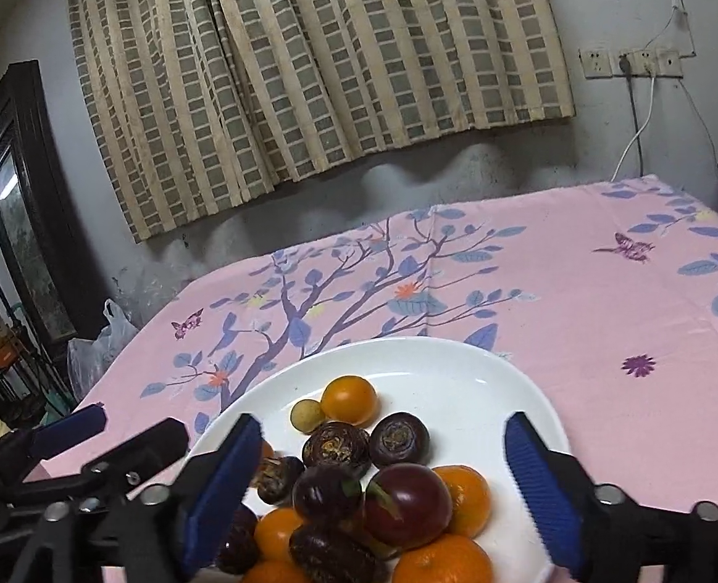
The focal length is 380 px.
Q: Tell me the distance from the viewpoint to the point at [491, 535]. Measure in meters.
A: 0.157 meters
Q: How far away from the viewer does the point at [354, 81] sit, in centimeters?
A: 89.7 centimeters
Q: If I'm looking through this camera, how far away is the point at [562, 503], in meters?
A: 0.066 meters
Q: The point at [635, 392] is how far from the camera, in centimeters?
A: 19.8 centimeters
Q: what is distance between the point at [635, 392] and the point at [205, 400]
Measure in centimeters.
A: 38.8 centimeters
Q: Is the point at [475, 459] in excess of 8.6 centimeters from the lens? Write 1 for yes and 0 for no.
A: 1
